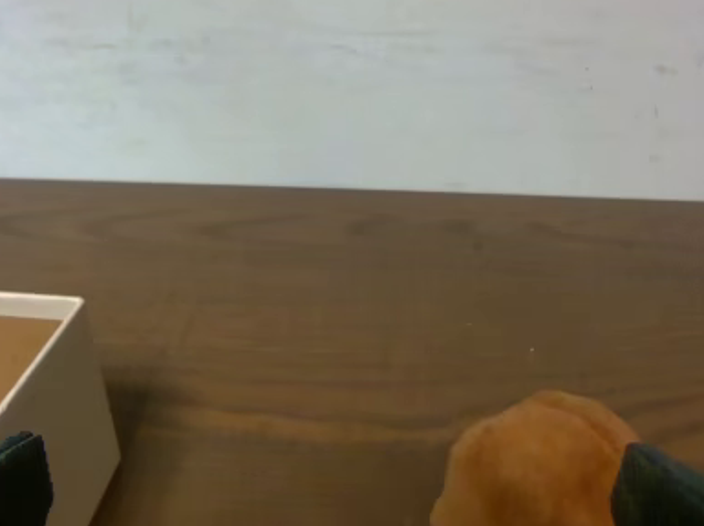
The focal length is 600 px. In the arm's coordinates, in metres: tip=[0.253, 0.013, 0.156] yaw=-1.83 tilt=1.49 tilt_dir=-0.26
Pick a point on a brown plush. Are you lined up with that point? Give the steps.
Brown plush: at (520, 519)
Going straight down, the gripper lands: below the image
Error right in the image ~ 0.066 m
Error up in the image ~ 0.072 m
Image right, in the arm's axes = (cos(yaw), sin(yaw)) = (cos(-1.83), sin(-1.83)) = (-0.256, -0.967)
Image up, in the arm's axes = (-sin(yaw), cos(yaw)) = (0.967, -0.256)
Move = error right * image right + error up * image up = 0.066 * (-0.256, -0.967) + 0.072 * (0.967, -0.256) = (0.053, -0.082) m
Goal = tip + move = (0.253, 0.013) + (0.053, -0.082) = (0.306, -0.069) m
Distance to move = sqrt(0.053**2 + (-0.082)**2) = 0.098 m
Lined up (within 0.02 m)? 0.098 >= 0.02, so no
